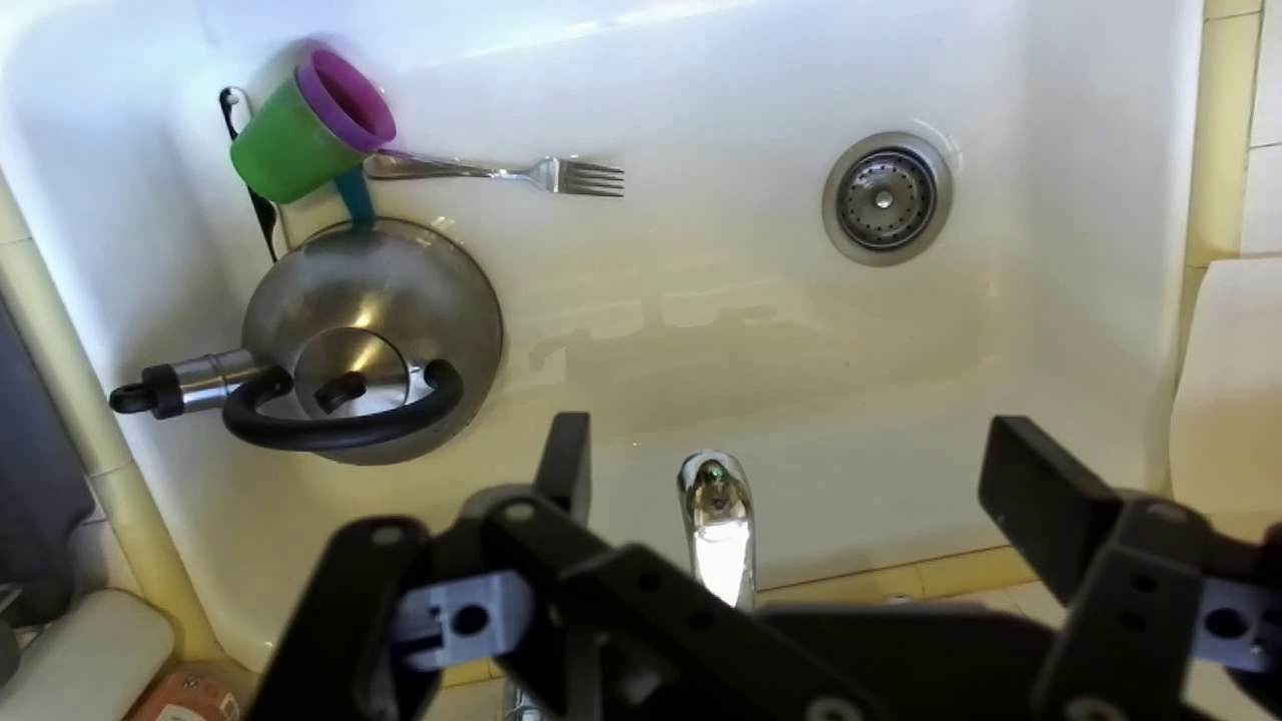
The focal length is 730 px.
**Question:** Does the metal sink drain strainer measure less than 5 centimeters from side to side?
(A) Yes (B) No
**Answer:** (B)

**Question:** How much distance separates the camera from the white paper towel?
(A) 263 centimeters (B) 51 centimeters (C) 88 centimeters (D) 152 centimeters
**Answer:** (B)

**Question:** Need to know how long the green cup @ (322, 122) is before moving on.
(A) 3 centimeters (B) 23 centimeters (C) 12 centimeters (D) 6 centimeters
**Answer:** (C)

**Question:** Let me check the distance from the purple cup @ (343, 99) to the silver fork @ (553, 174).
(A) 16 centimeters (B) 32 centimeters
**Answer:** (A)

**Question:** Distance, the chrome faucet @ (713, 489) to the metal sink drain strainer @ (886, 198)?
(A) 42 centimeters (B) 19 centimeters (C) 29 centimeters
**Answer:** (A)

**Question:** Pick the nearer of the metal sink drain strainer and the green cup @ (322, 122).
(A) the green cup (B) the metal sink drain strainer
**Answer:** (A)

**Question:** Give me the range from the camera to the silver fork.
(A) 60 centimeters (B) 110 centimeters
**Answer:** (A)

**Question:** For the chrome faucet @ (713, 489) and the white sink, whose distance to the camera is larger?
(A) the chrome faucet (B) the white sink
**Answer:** (B)

